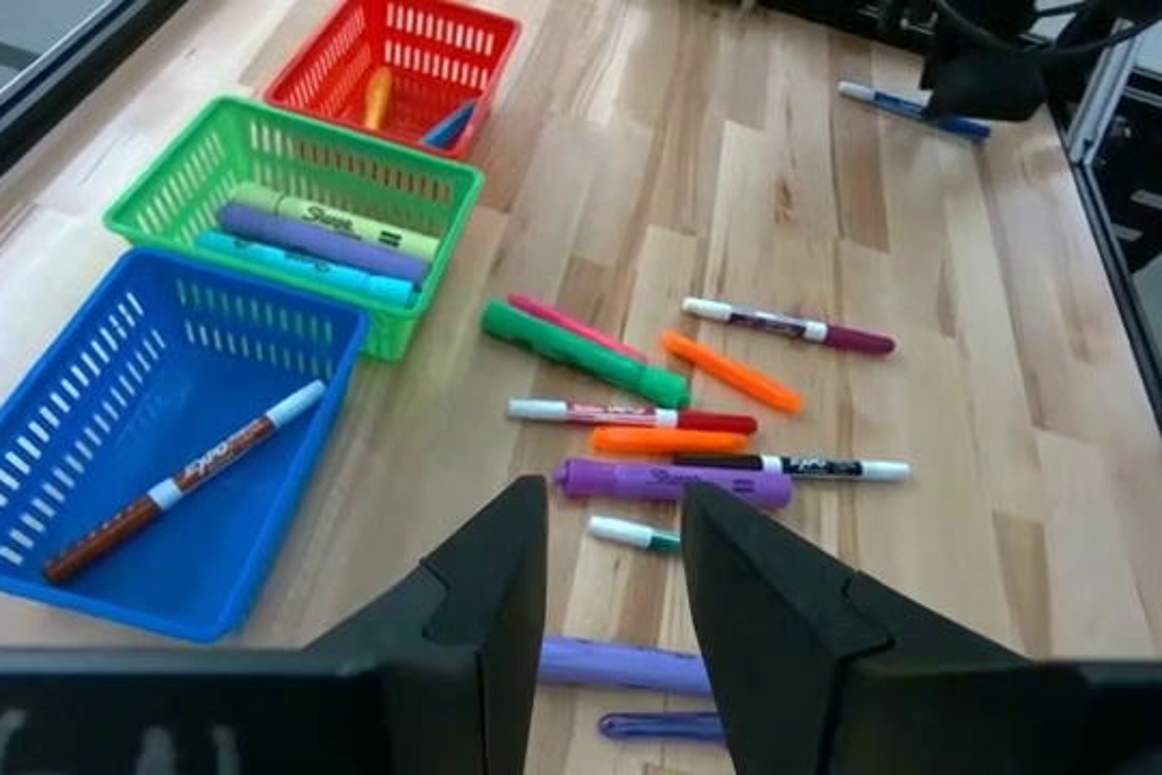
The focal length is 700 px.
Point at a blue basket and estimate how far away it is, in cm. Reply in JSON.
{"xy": [194, 343], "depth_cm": 34.6}
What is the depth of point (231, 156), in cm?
39.1
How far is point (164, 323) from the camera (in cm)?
33.4
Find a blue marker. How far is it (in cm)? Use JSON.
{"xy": [891, 106], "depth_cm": 61.5}
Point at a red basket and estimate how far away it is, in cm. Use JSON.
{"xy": [442, 41], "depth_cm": 48.8}
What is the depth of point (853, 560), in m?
0.36
